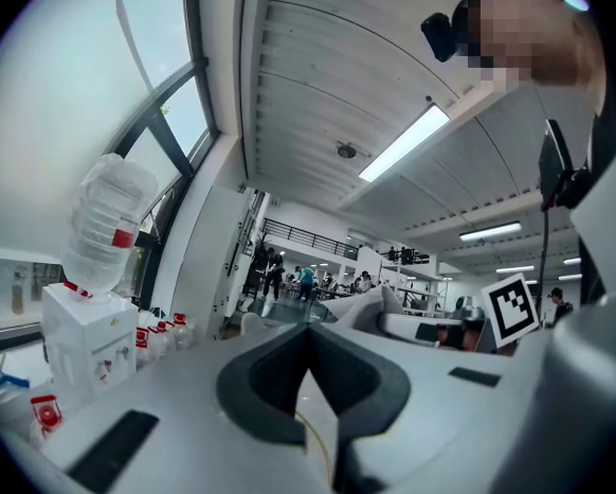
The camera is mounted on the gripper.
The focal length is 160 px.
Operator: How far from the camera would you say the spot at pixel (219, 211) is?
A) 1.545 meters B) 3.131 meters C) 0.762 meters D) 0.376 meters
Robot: A
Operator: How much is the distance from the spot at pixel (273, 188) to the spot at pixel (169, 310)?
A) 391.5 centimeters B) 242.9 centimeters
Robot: B
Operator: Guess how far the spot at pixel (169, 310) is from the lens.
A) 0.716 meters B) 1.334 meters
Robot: B
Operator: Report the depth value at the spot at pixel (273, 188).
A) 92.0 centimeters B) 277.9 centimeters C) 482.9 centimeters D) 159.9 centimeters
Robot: B
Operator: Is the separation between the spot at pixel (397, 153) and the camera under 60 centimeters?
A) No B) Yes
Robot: A
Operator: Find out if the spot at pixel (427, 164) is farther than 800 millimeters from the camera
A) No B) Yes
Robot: B
